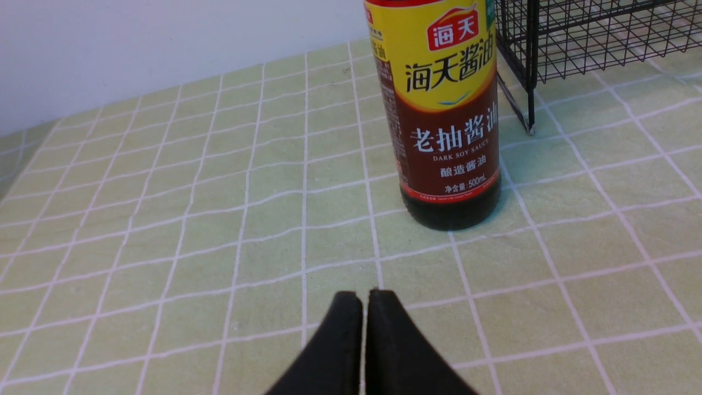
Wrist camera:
what is distance of the surface at 285,219 to the camera
Give it in cm. -> Roughly 35.8 cm
I need the actual distance from the surface at 95,71 to the surface at 409,187, not the on-screen one. Give it in cm. -> Roughly 40.6 cm
What depth does the camera see the surface at 95,71 at (cm)? -> Roughly 53.3 cm
How far is the surface at 249,24 to the surface at 58,370 (cm)? -> Roughly 37.1 cm
The surface at 409,187 — depth (cm)? -> Roughly 30.9 cm
